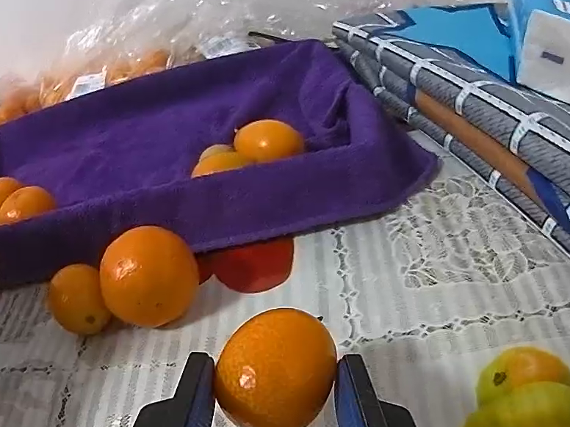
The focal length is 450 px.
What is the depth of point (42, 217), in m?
0.22
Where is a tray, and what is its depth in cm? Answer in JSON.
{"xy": [150, 135], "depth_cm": 34.6}
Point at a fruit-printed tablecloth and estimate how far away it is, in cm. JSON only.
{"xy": [414, 267], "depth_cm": 19.1}
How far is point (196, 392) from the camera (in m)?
0.10
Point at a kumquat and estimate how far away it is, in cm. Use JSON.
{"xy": [77, 298], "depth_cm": 18.7}
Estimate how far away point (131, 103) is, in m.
0.38
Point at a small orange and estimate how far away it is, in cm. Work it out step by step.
Pixel: (277, 370)
Opposite edges: (225, 344), (327, 399)
Apparent size = sqrt((327 - 225)^2 + (399 - 344)^2) = 116 px
Actual size: about 3.0 cm
Depth = focal length * actual size / apparent size = 450 * 3.0 / 116 = 11.6 cm
